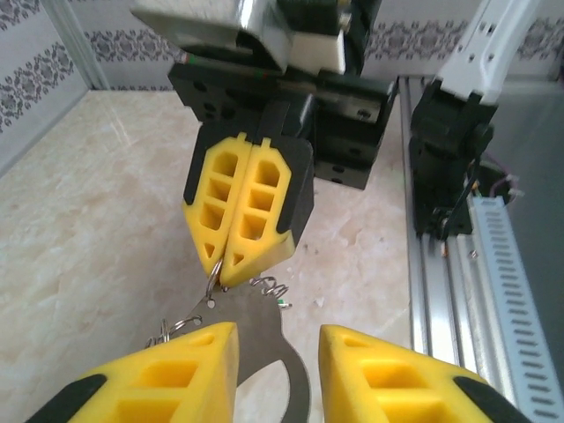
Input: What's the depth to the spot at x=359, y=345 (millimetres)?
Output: 78
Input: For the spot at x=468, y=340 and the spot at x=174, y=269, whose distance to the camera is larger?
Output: spot at x=174, y=269
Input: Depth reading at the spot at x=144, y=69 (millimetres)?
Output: 831
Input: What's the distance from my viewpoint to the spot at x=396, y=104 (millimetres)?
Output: 653
